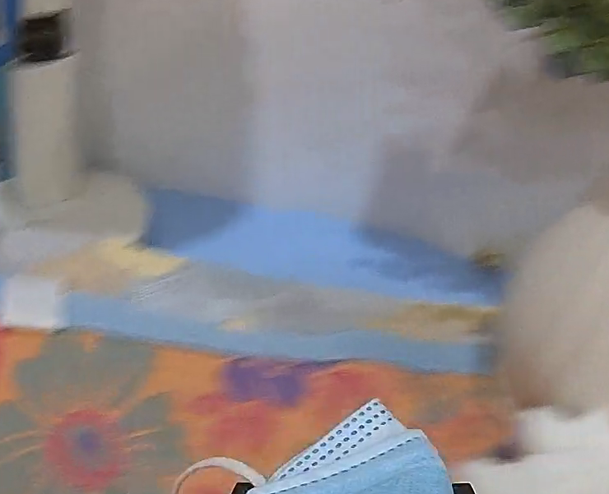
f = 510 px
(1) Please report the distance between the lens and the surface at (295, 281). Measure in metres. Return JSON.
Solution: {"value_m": 0.31}
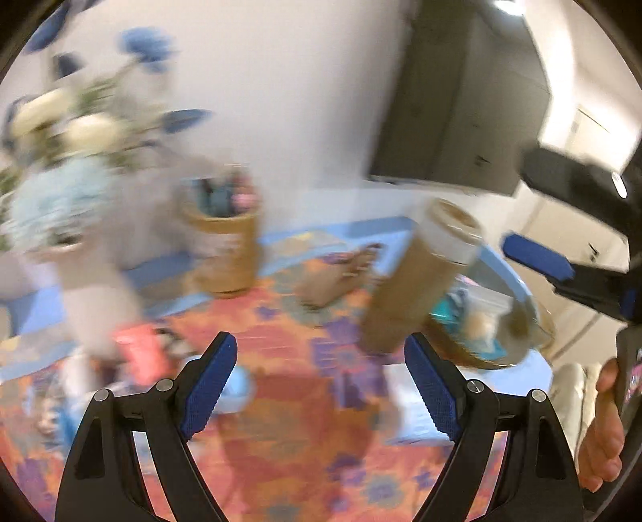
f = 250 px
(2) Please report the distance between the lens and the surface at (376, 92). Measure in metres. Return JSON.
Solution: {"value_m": 0.34}
